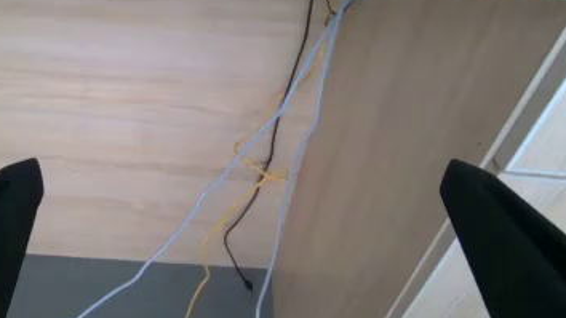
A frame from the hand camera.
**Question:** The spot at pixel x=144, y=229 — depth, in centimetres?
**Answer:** 125.1 centimetres

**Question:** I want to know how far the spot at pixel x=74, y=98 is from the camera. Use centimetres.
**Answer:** 99.1 centimetres

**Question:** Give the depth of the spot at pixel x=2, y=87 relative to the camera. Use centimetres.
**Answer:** 96.0 centimetres

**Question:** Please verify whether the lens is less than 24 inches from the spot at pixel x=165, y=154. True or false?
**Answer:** false

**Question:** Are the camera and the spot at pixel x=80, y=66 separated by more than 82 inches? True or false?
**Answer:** false

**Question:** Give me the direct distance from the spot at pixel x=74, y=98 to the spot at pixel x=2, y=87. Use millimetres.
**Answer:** 136 millimetres

